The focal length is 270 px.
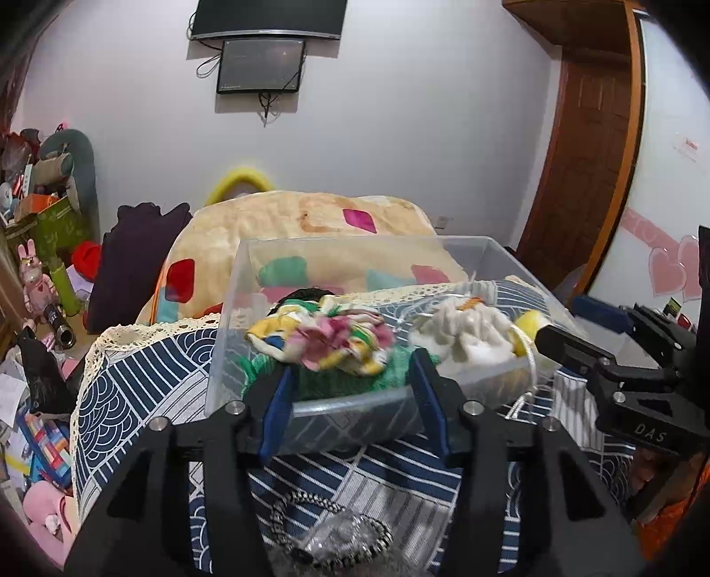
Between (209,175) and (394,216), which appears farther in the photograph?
(209,175)

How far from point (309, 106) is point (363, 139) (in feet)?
1.141

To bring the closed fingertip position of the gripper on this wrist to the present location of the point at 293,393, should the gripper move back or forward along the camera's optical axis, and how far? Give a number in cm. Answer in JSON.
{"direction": "back", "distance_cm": 2.3}

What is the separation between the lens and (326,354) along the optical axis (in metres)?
0.116

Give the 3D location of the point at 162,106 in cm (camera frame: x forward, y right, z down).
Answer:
(85.6, -94.6, -88.6)

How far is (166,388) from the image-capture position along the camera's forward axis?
17.3cm

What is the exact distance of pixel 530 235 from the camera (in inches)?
76.54

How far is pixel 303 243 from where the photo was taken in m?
0.236

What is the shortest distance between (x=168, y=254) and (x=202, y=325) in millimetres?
382

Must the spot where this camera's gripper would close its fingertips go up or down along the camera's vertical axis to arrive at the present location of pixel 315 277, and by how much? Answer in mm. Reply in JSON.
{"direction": "up", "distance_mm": 44}

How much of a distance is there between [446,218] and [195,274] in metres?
1.704

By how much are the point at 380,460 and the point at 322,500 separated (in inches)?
1.84

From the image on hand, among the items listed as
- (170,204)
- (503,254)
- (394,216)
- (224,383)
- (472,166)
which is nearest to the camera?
(224,383)

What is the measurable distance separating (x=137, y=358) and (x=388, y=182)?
1549 millimetres

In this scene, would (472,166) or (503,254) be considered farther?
(472,166)

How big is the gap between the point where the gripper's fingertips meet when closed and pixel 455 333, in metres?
0.067

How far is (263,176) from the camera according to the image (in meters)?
1.277

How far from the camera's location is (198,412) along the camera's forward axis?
0.164 m

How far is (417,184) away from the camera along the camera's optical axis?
5.195ft

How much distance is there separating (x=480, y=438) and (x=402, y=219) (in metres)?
0.750

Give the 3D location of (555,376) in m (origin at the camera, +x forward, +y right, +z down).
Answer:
(0.199, 0.191, 0.085)

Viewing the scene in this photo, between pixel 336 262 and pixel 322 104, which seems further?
pixel 322 104

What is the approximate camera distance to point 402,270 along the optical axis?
0.914 ft

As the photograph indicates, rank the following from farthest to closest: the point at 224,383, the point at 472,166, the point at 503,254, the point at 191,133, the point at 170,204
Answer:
the point at 472,166
the point at 170,204
the point at 191,133
the point at 503,254
the point at 224,383

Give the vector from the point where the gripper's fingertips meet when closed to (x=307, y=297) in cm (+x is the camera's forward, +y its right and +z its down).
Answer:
(7.7, -3.7, -2.7)

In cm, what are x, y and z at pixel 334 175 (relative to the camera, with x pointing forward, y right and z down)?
(140.0, -11.7, -60.9)

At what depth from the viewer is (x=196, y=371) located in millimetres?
194
